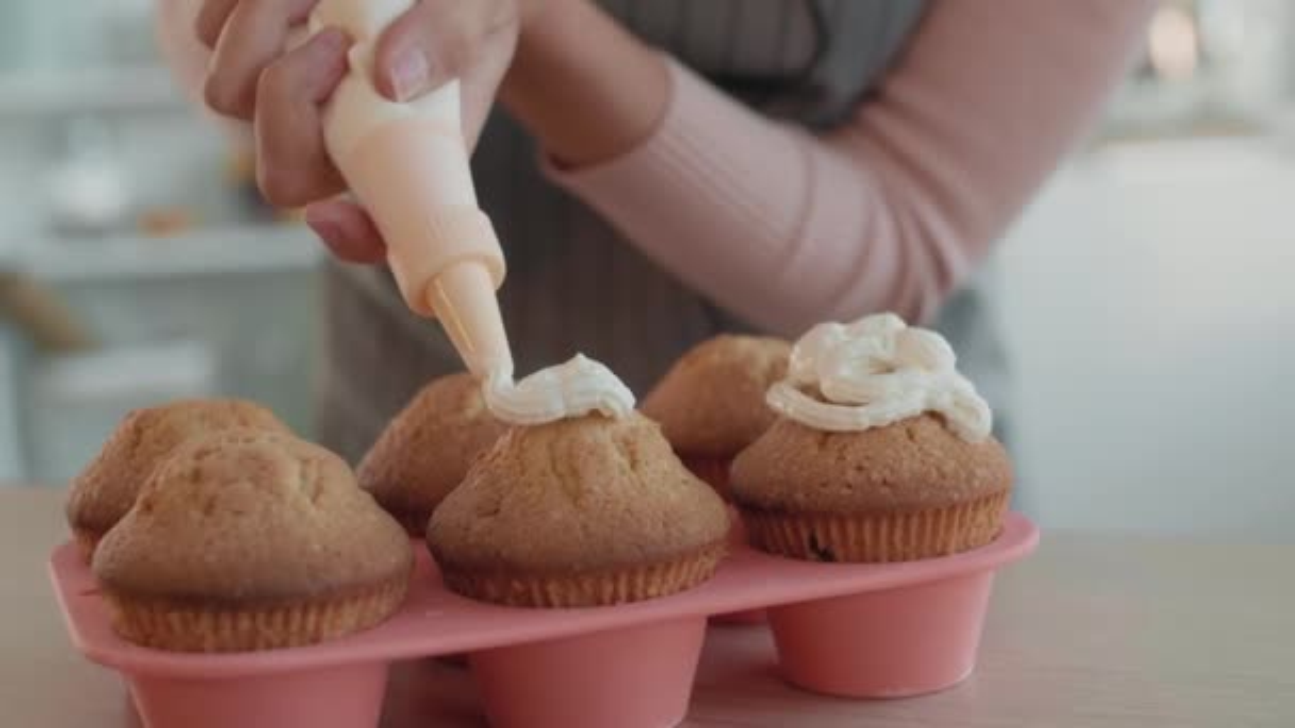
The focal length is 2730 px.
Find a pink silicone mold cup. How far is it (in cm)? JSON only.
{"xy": [884, 639], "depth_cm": 70.0}
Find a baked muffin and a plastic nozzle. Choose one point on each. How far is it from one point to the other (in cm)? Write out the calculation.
Baked muffin: pixel (250, 550), depth ≈ 63.4 cm
Plastic nozzle: pixel (471, 318), depth ≈ 69.0 cm
Gap across the image ≈ 7.3 cm
Depth gap = 69.0 - 63.4 = 5.6 cm
Total distance = sqrt(gap across the image^2 + depth gap^2) = sqrt(7.3^2 + 5.6^2) = 9.2 cm
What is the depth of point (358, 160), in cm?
70.0
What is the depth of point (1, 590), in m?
0.814
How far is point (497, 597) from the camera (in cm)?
66.6
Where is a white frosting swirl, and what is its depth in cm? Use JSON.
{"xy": [878, 379], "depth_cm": 71.0}
